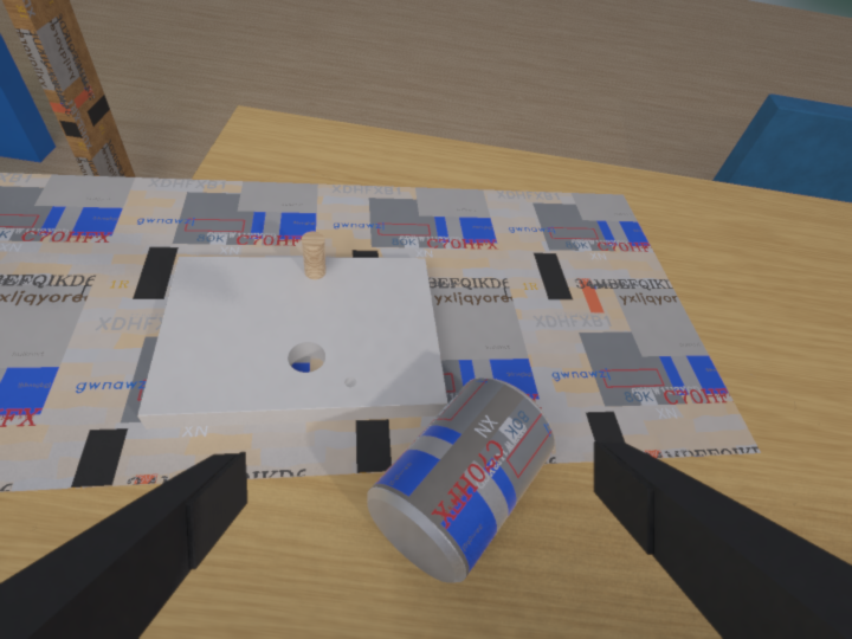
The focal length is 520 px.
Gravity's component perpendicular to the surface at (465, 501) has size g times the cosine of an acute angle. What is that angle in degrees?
Approx. 22 degrees.
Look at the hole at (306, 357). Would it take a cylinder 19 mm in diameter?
Yes.
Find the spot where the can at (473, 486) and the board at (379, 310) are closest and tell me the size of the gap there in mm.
Approx. 9 mm.
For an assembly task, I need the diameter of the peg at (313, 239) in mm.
Approx. 18 mm.
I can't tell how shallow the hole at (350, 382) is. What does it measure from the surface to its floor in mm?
Approx. 5 mm.
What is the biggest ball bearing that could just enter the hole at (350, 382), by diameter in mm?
Approx. 9 mm.
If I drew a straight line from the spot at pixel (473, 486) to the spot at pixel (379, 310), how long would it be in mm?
Approx. 185 mm.
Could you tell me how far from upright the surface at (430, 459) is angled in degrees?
Approx. 64 degrees.
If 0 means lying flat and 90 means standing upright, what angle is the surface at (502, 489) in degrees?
Approx. 45 degrees.
